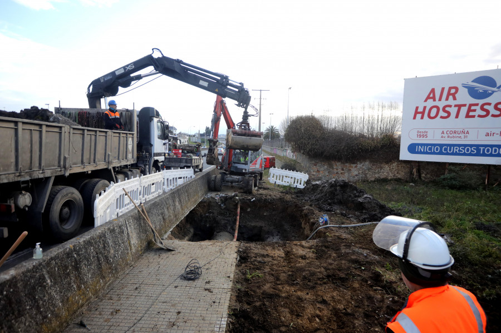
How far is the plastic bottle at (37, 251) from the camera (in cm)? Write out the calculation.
Edge pixels: (37, 242), (37, 259)
True span ≈ 15.7 cm
Apparent span = 259 - 242 = 17 px
Focal length ≈ 290 px
Distance = focal length · true span / apparent span = 290 · 15.7 / 17 = 267.8 cm
